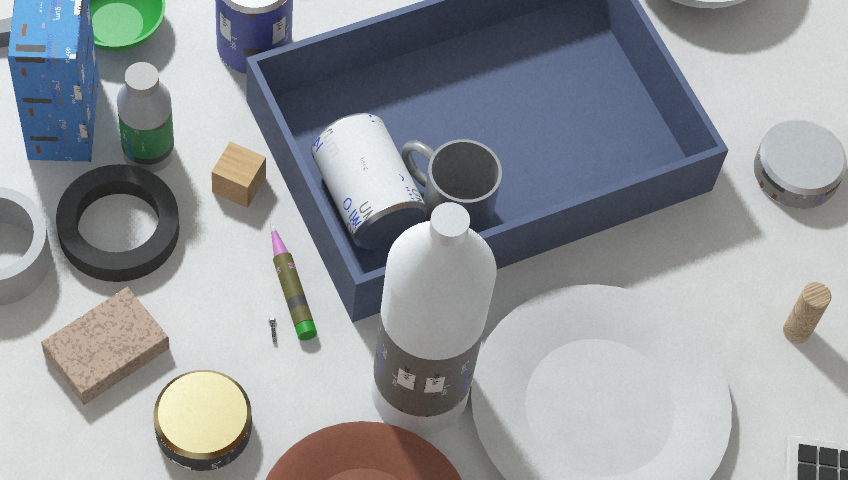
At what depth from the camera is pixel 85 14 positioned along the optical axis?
1.724m

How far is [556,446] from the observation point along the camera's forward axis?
170.3 centimetres

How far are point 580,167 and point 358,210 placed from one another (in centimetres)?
24.4

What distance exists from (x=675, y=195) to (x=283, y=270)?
382 mm

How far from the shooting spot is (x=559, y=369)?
5.710 feet

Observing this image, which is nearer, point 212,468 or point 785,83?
point 212,468

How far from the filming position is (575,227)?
5.860 feet

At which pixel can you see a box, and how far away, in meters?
[105, 345], 1.694 meters

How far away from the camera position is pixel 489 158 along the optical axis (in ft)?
5.766

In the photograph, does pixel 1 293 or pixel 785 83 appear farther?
pixel 785 83

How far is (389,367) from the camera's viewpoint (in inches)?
63.65

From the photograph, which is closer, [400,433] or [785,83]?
[400,433]

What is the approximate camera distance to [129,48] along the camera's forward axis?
6.068 ft

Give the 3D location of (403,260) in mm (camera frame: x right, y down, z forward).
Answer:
(-16, 16, 1498)

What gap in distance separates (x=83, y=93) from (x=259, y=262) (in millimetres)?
223

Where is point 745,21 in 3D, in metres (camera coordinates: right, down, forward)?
(0.329, -0.224, 1.954)

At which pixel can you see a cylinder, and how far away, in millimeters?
(807, 312), 1724 millimeters

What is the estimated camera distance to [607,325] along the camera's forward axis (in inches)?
69.35

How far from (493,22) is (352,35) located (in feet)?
0.550
